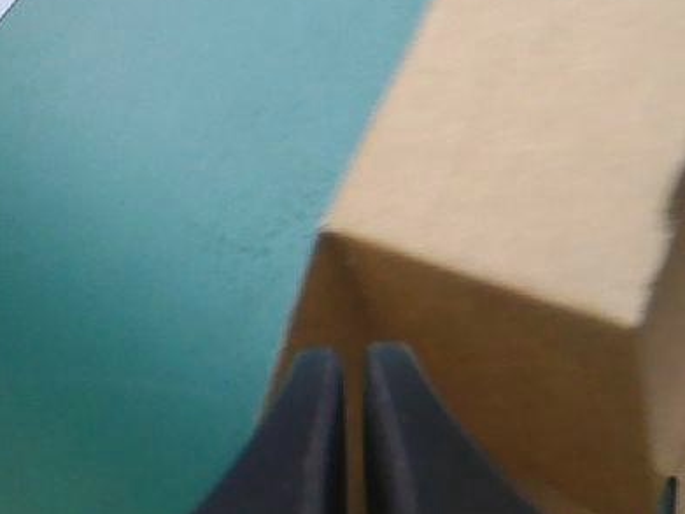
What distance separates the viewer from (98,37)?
0.575 m

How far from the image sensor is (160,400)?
19.05 inches

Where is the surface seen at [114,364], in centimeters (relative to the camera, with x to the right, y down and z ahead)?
(-12.9, 6.0, 49.8)

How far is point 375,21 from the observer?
0.513 meters

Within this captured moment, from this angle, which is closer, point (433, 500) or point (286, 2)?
point (433, 500)

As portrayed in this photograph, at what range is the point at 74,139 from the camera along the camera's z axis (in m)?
0.555

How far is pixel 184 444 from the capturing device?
472 millimetres

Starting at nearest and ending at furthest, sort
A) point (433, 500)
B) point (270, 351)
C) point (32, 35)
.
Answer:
1. point (433, 500)
2. point (270, 351)
3. point (32, 35)

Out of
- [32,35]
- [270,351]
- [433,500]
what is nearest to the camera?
[433,500]

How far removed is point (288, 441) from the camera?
0.303 feet

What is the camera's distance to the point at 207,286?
495 millimetres

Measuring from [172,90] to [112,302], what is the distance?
0.139 metres

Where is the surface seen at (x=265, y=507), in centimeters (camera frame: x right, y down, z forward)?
(-0.7, 2.2, 8.1)

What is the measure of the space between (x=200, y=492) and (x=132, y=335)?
97mm

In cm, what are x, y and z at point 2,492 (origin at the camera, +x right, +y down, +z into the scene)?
(-18.8, 12.9, 49.6)

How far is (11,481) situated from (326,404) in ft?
1.473

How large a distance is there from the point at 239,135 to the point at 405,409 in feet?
1.431

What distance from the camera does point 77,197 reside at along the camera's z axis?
54.1cm

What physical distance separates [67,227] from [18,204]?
0.140 feet

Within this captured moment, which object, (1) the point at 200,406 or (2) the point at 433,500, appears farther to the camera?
(1) the point at 200,406

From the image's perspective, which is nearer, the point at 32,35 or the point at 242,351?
the point at 242,351

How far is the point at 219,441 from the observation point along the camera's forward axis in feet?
1.532

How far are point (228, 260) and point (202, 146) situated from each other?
0.077 meters
